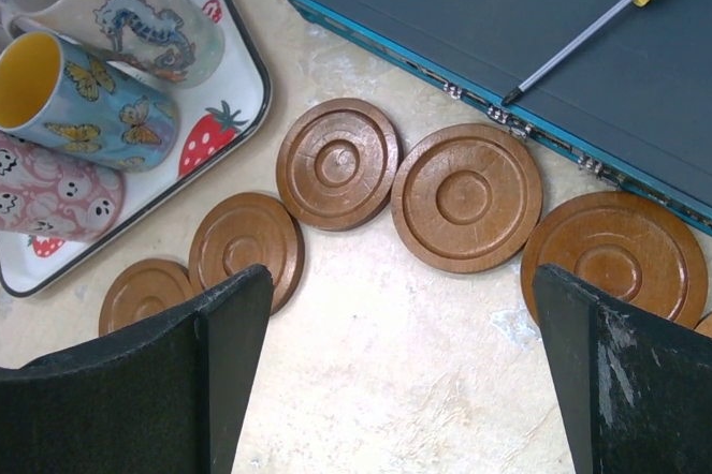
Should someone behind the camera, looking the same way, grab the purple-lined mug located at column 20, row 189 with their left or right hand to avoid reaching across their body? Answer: left
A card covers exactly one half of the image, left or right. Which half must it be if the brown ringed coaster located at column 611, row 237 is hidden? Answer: right
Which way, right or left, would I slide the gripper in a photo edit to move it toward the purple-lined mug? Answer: left
